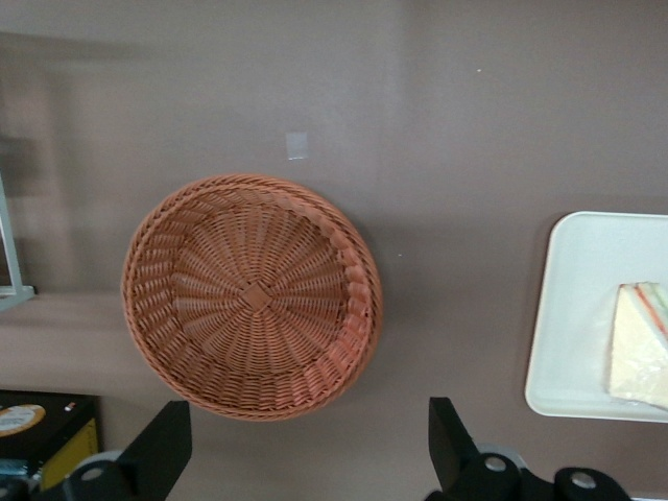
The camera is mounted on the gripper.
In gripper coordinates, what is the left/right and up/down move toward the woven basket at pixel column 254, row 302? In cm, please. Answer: left: 8.8, then down: 5.9
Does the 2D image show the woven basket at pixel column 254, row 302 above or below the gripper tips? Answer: above
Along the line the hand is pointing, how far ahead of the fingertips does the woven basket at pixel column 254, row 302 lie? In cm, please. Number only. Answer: 33.1
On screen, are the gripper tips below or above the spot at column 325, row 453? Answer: above
